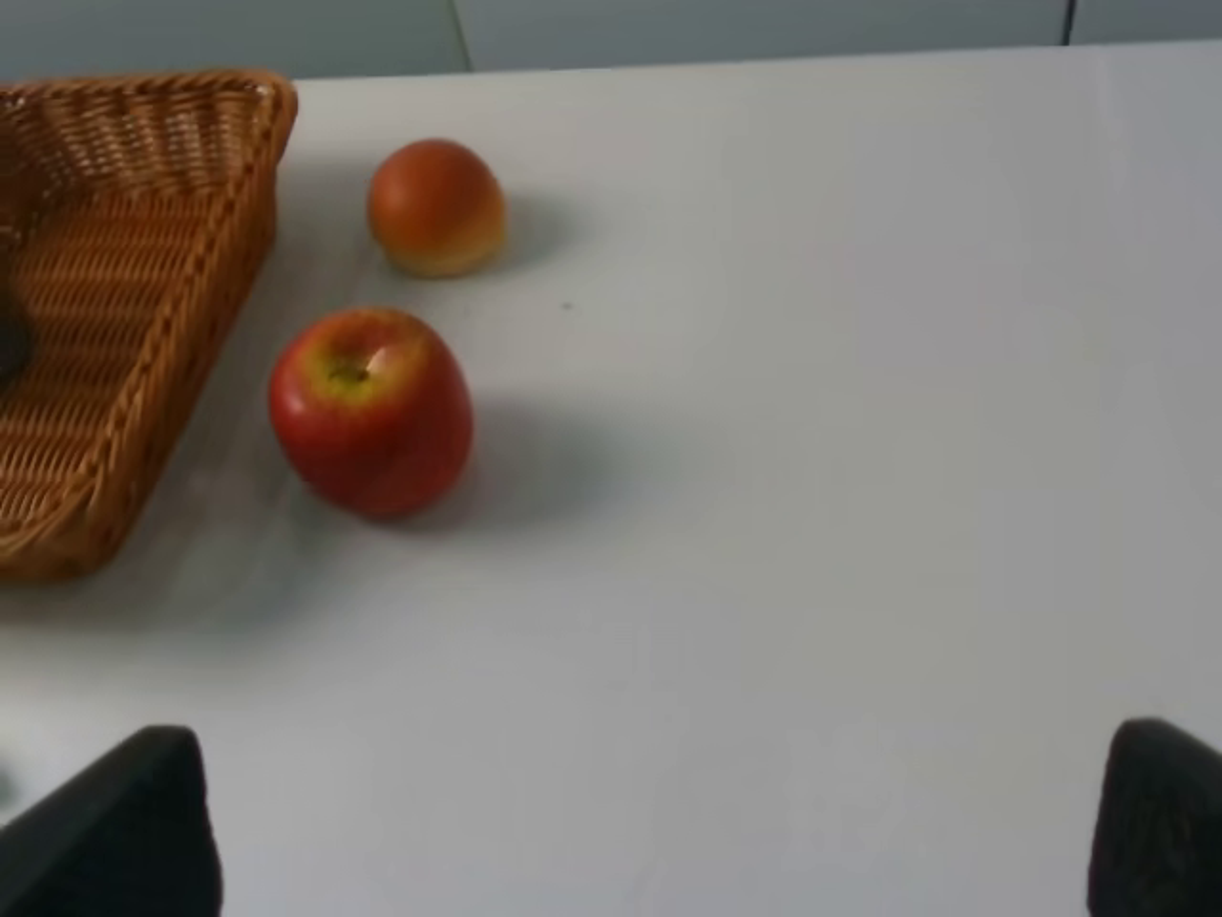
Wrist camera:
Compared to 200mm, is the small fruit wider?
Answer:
nope
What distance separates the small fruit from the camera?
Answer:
Depth: 548mm.
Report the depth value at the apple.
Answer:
About 436mm from the camera.
